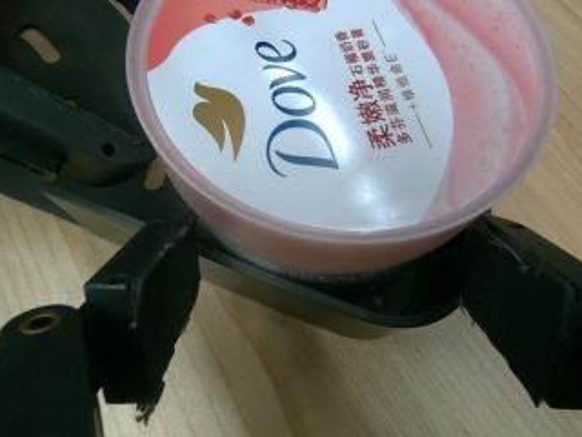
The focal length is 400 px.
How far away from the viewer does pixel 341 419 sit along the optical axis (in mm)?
129

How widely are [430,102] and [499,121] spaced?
1.3cm

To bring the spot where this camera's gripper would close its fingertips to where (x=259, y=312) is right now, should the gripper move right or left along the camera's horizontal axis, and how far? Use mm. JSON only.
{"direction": "left", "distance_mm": 20}

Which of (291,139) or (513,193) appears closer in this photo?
(291,139)

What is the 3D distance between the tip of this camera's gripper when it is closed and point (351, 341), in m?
0.046

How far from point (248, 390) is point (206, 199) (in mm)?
88

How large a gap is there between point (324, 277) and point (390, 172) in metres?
0.027

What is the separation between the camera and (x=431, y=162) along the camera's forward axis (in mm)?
67

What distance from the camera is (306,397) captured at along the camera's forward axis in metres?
0.130

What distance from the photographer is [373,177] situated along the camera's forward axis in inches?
2.60

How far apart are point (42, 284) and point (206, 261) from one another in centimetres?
8.1

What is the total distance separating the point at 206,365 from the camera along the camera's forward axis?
0.132 metres

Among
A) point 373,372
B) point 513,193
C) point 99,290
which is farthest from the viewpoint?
point 513,193

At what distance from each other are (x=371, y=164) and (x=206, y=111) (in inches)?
1.19

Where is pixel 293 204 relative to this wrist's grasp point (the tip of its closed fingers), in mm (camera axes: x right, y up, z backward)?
(-8, 9, 48)

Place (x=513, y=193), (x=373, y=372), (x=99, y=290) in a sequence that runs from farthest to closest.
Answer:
1. (x=513, y=193)
2. (x=373, y=372)
3. (x=99, y=290)

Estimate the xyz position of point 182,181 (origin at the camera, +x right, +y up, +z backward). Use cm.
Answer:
(-1.8, 0.6, -6.7)

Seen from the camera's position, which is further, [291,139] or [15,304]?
[15,304]

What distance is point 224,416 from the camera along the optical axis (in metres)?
0.127

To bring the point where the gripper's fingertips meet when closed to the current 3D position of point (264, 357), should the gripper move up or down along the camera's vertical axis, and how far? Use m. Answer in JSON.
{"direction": "down", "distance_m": 0.041}

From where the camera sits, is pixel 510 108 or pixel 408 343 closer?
pixel 510 108

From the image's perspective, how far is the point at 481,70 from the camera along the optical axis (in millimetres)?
74

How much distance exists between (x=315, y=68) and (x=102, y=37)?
0.145m

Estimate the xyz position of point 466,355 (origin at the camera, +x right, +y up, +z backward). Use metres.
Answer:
(0.061, -0.048, -0.138)

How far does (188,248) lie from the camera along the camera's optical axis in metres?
0.083

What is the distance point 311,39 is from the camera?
7.6 cm

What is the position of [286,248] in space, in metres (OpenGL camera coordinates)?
(-0.001, -0.005, -0.068)
